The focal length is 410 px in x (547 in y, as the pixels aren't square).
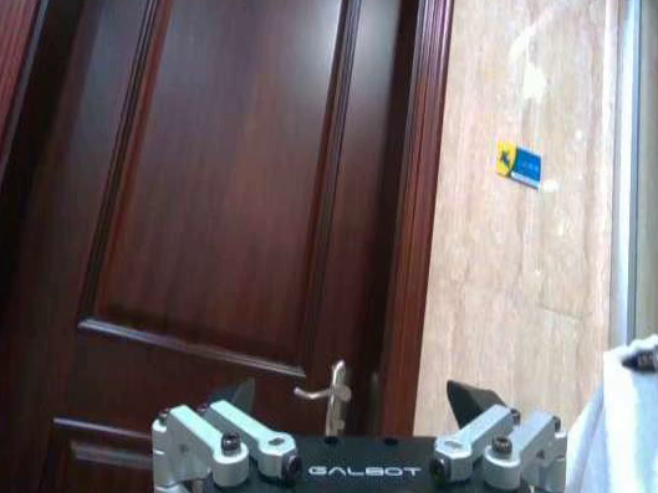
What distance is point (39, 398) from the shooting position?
703mm

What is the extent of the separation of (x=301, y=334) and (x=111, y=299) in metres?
0.369

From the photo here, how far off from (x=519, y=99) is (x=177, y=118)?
30.73 inches

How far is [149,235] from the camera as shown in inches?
31.28

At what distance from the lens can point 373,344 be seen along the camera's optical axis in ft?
2.784

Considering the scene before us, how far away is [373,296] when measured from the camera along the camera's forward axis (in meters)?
0.884

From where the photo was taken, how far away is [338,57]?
0.962 metres

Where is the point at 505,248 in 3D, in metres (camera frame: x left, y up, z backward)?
(-0.394, -0.005, -0.898)

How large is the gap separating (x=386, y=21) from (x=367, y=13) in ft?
0.163

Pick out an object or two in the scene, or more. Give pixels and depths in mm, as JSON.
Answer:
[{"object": "door", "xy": [227, 178], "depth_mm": 854}]

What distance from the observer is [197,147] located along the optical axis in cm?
84.5

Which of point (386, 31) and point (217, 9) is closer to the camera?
point (217, 9)

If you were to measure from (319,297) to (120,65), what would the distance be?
1.773 feet

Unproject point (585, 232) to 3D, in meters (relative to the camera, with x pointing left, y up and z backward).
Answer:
(-0.616, 0.024, -0.964)

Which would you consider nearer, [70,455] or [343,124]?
[70,455]

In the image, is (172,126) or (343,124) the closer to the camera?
(172,126)

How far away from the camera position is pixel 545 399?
0.870 m

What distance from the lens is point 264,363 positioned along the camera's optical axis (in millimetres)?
819
